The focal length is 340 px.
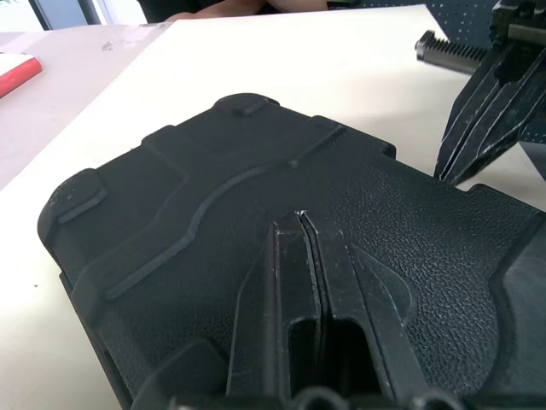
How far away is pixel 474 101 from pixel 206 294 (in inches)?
5.48

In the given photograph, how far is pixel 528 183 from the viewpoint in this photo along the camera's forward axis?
0.203m

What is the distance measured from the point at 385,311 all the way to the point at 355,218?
5.5 cm

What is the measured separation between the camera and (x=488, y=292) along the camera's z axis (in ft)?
0.303

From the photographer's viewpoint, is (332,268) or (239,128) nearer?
(332,268)

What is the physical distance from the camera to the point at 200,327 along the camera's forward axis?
0.095m

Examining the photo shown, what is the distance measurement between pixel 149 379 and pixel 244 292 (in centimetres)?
4.1

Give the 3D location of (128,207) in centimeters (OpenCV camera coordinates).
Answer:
(-5.9, 0.1, 13.7)

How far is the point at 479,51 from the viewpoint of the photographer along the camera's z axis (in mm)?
173

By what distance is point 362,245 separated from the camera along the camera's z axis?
105 millimetres

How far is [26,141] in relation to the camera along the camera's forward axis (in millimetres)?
309

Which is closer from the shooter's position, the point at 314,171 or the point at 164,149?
the point at 314,171

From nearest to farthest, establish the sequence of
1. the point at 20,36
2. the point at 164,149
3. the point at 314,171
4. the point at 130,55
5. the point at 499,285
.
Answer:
the point at 499,285 < the point at 314,171 < the point at 164,149 < the point at 130,55 < the point at 20,36

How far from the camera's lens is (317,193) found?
125mm

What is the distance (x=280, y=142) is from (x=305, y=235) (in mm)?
77

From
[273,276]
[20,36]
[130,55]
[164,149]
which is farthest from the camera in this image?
[20,36]

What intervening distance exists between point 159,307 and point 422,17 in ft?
1.565

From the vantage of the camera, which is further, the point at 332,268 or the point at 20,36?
the point at 20,36

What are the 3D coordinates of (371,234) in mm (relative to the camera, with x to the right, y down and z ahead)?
(32, 9, 108)

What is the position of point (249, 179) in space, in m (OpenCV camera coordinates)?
(-0.009, -0.010, 0.133)

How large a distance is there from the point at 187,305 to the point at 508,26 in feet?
0.574

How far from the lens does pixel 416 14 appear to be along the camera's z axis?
0.433 meters

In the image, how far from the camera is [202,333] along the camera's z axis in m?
0.094
